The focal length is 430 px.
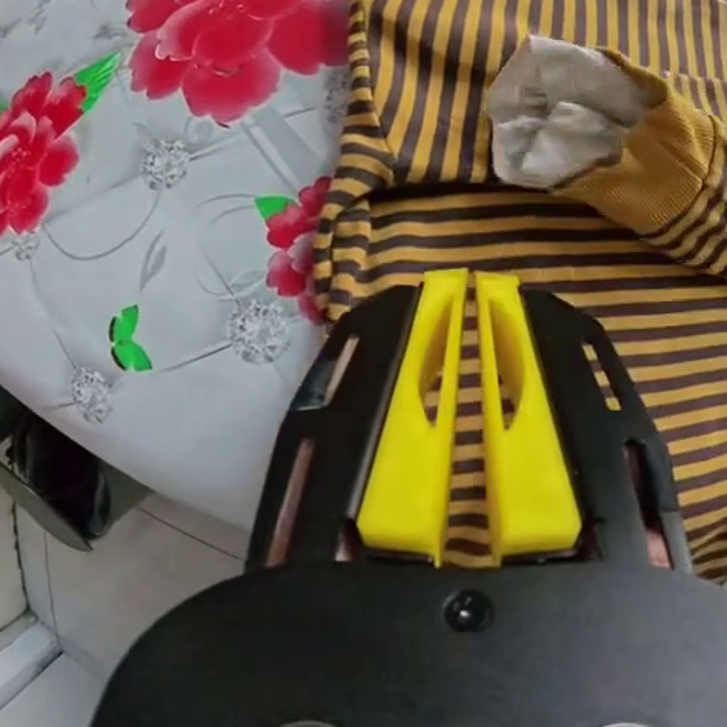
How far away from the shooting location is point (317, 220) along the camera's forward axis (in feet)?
0.882

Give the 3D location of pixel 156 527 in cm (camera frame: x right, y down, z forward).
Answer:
(-72.9, 57.5, 140.2)

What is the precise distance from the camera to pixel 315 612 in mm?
57

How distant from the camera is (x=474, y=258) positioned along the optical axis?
24.6 centimetres

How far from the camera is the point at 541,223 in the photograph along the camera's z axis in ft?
0.794

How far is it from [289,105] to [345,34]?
0.068 metres

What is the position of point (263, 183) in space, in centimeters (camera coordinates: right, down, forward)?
(-7.1, -11.5, 27.3)

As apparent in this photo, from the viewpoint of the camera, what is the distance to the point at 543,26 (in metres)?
0.221

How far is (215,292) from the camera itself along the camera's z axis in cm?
27.8

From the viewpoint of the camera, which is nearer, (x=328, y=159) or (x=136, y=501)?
(x=328, y=159)

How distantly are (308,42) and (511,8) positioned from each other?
0.498 feet

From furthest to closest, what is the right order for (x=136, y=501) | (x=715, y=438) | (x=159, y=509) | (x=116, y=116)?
(x=159, y=509), (x=136, y=501), (x=116, y=116), (x=715, y=438)

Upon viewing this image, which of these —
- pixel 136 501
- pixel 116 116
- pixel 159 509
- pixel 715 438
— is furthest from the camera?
pixel 159 509

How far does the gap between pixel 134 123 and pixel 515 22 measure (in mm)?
298

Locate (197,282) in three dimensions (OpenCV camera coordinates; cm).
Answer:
(-11.2, -4.9, 28.0)

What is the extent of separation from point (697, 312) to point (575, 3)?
0.252m

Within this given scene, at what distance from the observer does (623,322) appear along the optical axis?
239mm

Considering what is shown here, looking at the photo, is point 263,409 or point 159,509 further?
point 159,509

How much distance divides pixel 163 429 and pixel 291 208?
172 millimetres

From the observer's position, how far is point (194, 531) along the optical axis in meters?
1.391

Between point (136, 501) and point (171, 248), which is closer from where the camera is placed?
point (171, 248)

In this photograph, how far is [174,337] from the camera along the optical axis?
0.283m

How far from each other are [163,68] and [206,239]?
15.4 cm
